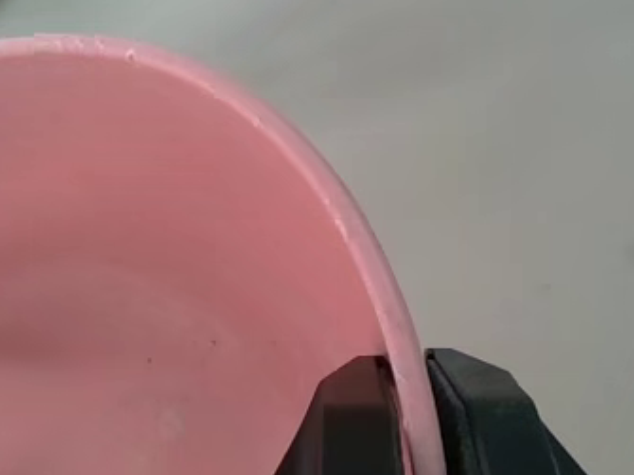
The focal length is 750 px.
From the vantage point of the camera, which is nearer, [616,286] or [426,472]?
[426,472]

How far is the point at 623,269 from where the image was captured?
16.0 cm

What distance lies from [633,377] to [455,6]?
12.9cm

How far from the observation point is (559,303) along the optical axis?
16.0cm

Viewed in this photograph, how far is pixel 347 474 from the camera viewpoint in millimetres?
64

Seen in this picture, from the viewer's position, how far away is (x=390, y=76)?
0.221m

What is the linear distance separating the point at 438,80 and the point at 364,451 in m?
0.162

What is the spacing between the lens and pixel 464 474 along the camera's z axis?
0.219 feet

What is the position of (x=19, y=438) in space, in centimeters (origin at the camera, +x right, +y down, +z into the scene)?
(-5.5, 3.7, 13.7)

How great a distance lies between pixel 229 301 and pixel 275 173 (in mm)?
42

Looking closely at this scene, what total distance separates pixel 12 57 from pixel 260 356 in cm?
5.7

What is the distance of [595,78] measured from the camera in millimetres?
193

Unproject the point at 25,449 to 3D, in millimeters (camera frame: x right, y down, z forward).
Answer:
(-54, 39, 136)

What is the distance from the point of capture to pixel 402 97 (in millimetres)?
215

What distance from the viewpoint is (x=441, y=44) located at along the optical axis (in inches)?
8.70

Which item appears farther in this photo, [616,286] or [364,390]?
[616,286]

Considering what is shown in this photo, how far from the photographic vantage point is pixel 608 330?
154 mm

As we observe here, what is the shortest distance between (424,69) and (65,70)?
0.136 metres

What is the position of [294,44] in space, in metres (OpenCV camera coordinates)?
(-0.007, -0.061, 0.247)

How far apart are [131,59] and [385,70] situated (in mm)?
140
